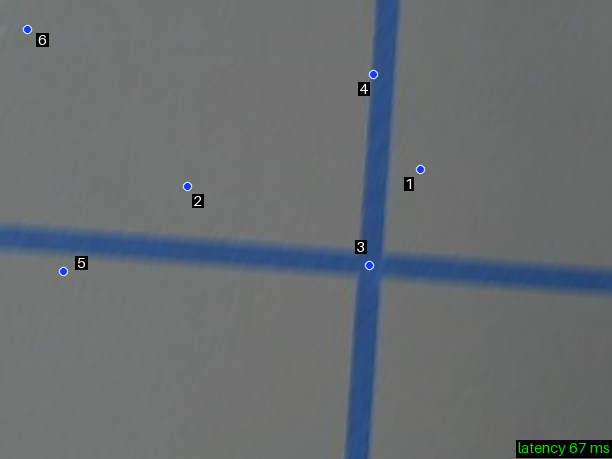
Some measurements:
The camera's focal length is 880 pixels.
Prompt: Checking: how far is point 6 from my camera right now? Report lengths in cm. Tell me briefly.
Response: About 38.3 cm.

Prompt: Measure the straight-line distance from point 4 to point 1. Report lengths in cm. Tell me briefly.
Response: About 4.6 cm.

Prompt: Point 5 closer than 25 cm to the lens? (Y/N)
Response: N.

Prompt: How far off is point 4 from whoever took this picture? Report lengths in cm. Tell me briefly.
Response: Around 38.2 cm.

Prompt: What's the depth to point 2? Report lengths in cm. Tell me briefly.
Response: Close to 37.5 cm.

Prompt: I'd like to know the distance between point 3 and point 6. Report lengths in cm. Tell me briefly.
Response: Somewhere around 17.8 cm.

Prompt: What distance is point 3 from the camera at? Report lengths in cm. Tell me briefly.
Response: It's 37.1 cm away.

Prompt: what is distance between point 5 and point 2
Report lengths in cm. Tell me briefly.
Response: ~6.3 cm

